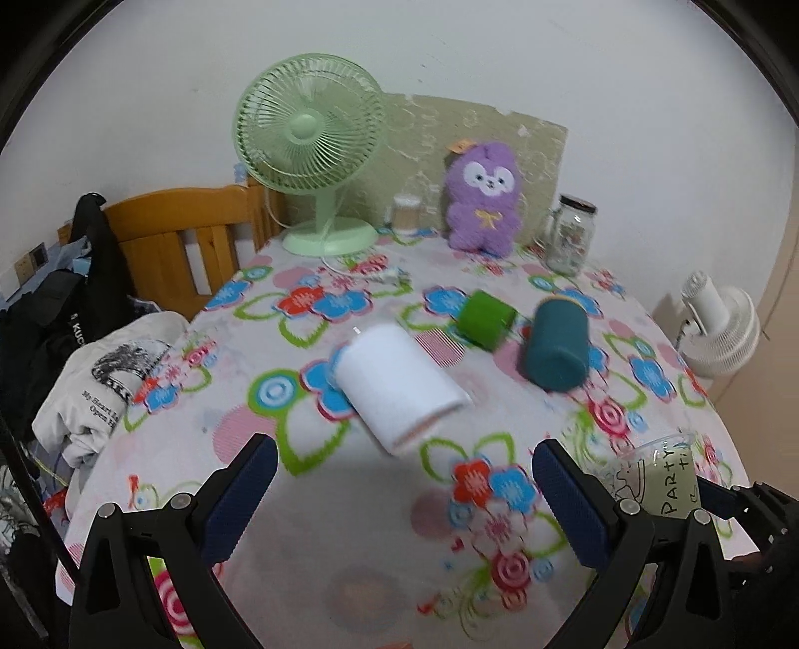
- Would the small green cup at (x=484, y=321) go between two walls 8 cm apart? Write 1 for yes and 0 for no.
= 1
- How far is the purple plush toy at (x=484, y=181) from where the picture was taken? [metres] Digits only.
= 0.466
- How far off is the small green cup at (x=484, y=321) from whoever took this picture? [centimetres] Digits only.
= 29.4
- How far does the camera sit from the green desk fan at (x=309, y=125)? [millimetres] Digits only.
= 302
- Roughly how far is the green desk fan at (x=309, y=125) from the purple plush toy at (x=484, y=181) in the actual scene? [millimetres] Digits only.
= 308
